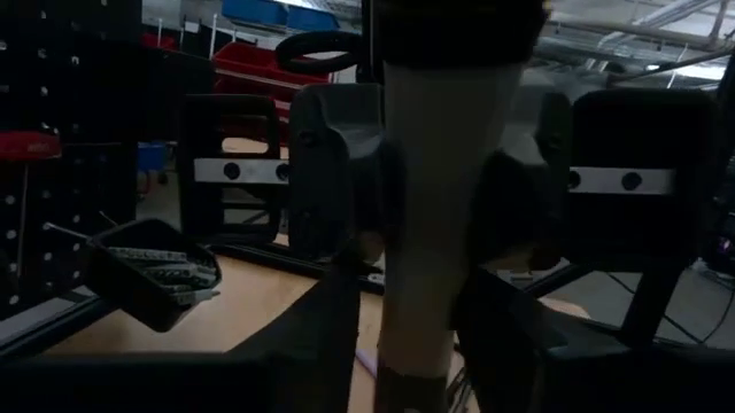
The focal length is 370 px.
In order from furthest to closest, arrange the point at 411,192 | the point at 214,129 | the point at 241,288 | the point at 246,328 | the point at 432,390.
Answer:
the point at 241,288, the point at 246,328, the point at 214,129, the point at 432,390, the point at 411,192

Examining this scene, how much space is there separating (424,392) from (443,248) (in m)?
0.048

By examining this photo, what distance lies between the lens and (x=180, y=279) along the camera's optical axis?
387 millimetres

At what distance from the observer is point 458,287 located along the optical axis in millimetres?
91

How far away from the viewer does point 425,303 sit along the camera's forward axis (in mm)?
94

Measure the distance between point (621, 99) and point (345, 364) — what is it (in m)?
0.134

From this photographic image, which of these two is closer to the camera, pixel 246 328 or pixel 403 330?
pixel 403 330

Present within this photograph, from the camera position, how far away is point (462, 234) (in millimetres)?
84

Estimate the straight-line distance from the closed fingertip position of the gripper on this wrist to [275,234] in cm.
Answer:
7.0

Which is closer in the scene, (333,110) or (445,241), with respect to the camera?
(445,241)

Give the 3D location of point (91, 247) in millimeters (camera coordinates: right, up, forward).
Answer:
(-265, -36, 350)

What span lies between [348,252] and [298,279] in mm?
564

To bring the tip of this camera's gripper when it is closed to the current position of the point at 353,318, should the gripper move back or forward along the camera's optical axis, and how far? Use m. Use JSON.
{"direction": "back", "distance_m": 0.025}

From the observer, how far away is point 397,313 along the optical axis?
9.7 cm

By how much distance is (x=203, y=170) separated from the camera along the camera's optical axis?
144 mm

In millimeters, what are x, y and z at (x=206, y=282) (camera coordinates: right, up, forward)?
(-181, -81, 409)

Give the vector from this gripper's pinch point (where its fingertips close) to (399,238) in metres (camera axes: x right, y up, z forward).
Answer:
(-0.003, 0.012, -0.022)

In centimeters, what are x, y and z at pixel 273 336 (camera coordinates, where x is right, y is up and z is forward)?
(-1.6, -2.1, 6.1)

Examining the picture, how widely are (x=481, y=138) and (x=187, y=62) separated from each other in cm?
39.3

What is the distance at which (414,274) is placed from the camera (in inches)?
3.54

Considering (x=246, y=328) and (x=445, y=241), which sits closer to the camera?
(x=445, y=241)

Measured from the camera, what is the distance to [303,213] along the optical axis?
0.386 ft

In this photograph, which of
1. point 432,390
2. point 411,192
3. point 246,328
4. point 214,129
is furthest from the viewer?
point 246,328

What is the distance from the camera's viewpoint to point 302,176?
0.386ft

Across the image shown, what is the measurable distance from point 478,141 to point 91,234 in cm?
47.8

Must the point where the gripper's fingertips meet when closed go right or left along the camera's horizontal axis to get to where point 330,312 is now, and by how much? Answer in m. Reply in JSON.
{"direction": "left", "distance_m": 0.018}

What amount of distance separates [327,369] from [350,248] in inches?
1.56
